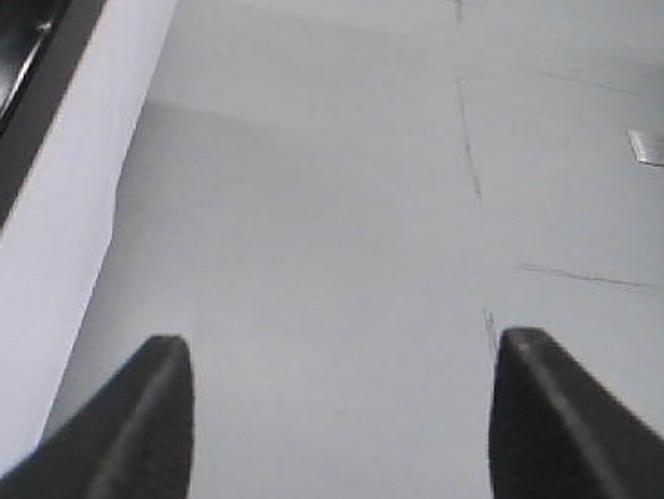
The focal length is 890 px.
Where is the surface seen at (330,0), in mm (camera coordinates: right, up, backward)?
(-5, 646, -2270)

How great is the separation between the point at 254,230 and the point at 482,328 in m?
0.444

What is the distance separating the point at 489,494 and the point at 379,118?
2.912 feet

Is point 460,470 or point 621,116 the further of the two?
point 621,116

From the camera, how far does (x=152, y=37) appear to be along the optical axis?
3.974ft

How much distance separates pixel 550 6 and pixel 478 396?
56.64 inches

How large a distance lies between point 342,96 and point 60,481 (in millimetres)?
1932

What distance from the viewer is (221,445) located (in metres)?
1.321

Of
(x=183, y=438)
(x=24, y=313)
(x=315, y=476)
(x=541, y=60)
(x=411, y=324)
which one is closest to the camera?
(x=183, y=438)

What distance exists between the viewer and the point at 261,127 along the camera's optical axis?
6.050 ft

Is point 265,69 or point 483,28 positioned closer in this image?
point 265,69

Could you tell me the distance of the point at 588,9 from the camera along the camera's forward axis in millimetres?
2531

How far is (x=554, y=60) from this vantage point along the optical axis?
90.00 inches

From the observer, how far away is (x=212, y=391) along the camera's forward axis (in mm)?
1379

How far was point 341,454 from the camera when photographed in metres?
1.351

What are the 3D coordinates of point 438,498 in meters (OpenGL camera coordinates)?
(0.156, -0.360, -1.339)

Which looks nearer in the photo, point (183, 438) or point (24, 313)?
point (183, 438)

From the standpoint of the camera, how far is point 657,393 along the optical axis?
5.150ft

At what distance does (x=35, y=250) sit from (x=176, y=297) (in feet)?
2.606

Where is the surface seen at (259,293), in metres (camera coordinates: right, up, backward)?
(-0.123, -0.075, -1.530)

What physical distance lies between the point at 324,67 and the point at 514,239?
620 mm

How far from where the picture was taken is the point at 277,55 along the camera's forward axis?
2.042 metres

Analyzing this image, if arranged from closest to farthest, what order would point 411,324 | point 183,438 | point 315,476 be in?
1. point 183,438
2. point 315,476
3. point 411,324
